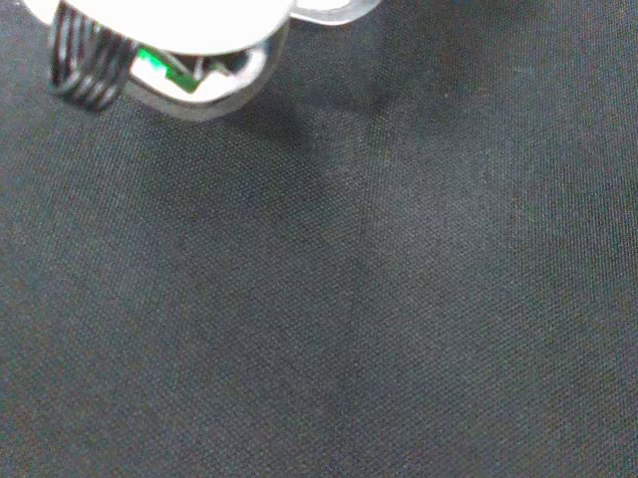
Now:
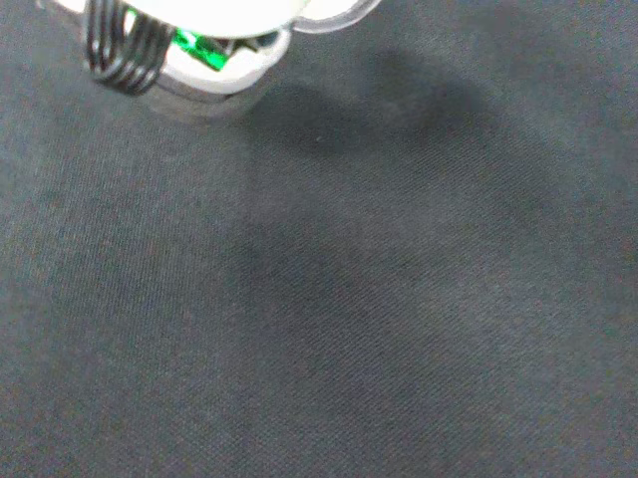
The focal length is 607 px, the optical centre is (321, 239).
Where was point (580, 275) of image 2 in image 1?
out of view
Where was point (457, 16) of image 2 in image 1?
out of view
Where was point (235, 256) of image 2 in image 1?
[344, 210]
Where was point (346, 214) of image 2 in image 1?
[470, 184]
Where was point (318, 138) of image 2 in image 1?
[447, 91]
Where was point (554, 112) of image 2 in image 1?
out of view
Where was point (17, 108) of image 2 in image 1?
out of view
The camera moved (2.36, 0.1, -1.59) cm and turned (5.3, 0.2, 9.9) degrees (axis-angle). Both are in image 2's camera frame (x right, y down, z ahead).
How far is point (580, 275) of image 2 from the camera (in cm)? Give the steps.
Match in image 1: out of view, so can't triangulate
Depth ≈ 14.3 cm
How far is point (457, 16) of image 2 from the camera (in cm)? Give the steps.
Match in image 1: out of view, so can't triangulate
Depth ≈ 18.3 cm
